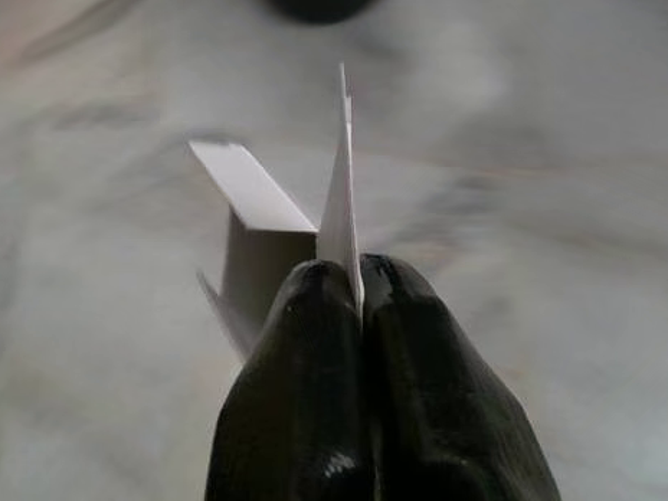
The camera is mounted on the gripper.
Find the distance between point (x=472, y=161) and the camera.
824 millimeters.
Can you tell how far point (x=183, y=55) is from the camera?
876 millimeters.
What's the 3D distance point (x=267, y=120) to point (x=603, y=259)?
504 millimeters.
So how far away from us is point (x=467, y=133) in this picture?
832 millimeters.
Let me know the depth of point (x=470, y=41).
863 millimeters.
